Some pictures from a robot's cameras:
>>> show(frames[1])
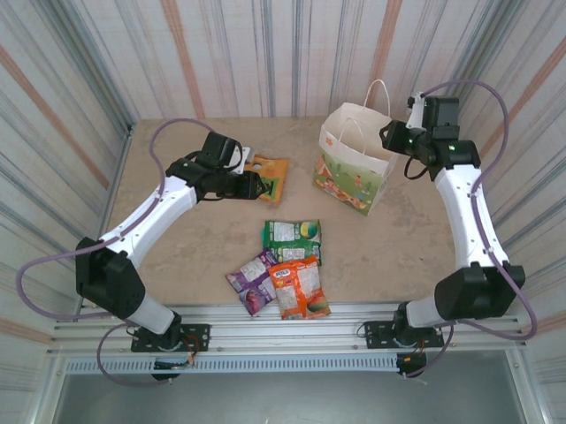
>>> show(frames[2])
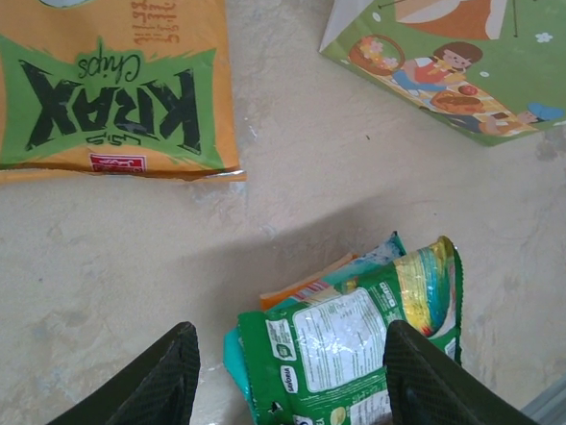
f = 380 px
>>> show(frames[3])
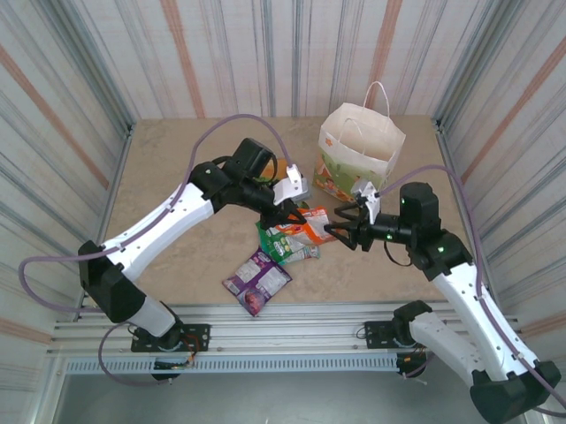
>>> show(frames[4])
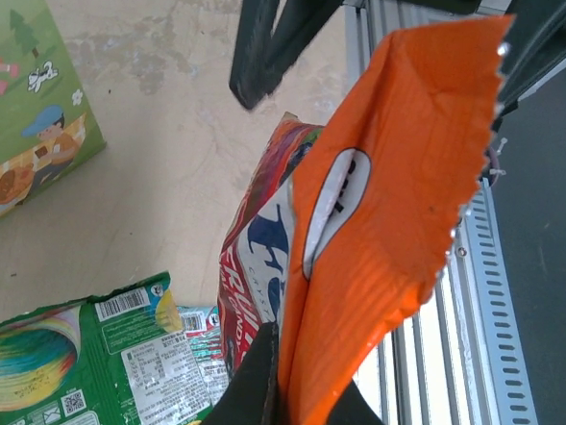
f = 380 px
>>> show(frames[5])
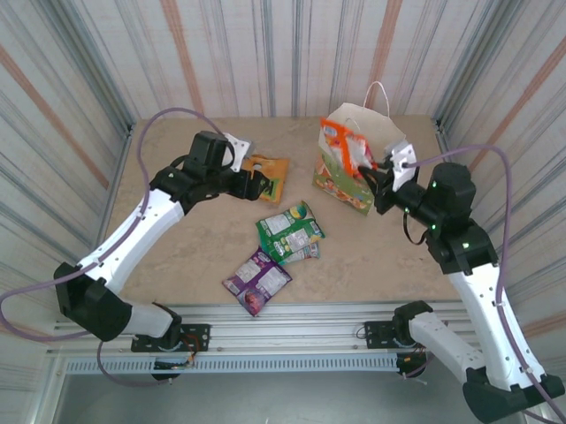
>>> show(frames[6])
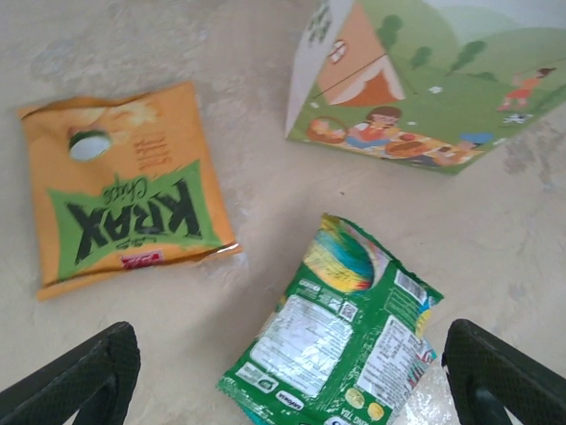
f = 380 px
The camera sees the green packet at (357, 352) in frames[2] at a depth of 9.2 inches.
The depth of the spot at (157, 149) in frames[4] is 15.7 inches.
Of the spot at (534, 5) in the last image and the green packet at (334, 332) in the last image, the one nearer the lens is the spot at (534, 5) in the last image.
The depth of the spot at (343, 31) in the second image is 11.2 inches.
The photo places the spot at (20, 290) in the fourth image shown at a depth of 12.5 inches.
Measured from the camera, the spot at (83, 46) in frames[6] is 15.1 inches away.
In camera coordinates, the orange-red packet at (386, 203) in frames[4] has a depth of 2.2 inches.
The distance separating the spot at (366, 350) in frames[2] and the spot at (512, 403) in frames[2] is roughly 9.9 inches.
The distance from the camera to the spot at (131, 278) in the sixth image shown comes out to 12.6 inches.
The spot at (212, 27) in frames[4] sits 19.1 inches from the camera.
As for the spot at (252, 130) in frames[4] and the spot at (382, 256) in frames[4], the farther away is the spot at (252, 130) in frames[4].
